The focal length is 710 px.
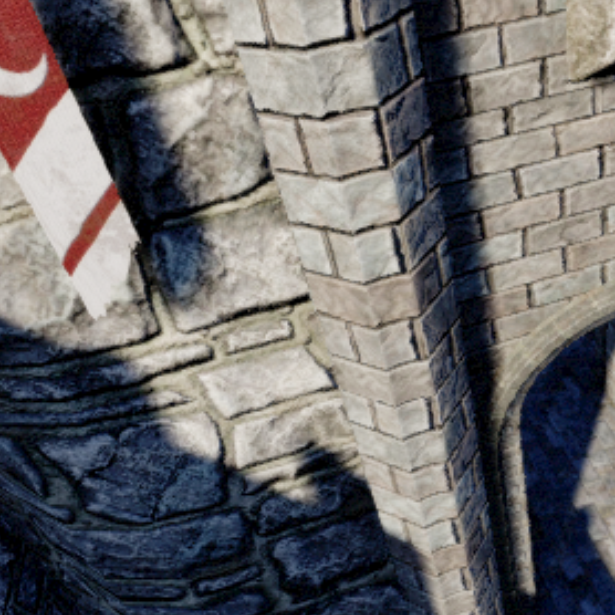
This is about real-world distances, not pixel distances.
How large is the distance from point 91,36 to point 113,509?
8.89 feet

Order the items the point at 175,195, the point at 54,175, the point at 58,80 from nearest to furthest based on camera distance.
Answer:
the point at 58,80 → the point at 54,175 → the point at 175,195

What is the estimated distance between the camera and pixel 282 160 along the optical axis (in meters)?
2.80

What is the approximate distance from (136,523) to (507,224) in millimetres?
2792

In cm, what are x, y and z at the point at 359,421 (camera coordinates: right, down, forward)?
(29, 58, 364)

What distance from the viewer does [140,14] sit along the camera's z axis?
113 inches

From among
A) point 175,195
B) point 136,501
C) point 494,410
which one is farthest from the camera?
point 136,501

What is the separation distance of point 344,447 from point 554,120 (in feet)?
7.47

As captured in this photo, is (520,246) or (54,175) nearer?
(54,175)

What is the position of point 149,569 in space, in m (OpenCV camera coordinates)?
(-0.94, 1.66, 4.81)

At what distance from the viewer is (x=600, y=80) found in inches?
122

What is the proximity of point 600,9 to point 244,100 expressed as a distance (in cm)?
156

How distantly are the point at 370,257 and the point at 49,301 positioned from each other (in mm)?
1561

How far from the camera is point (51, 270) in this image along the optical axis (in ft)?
11.3

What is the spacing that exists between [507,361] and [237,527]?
78.1 inches

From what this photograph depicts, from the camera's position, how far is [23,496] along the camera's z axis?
485cm

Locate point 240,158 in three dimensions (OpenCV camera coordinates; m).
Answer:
(-0.27, -0.66, 3.22)

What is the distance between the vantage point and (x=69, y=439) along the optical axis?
4.08 m

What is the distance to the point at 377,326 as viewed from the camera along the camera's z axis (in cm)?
308

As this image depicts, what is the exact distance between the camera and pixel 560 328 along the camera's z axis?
3.83 metres

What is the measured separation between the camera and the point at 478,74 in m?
3.04

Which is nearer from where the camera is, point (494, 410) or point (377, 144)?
point (377, 144)

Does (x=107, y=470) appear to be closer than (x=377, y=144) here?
No
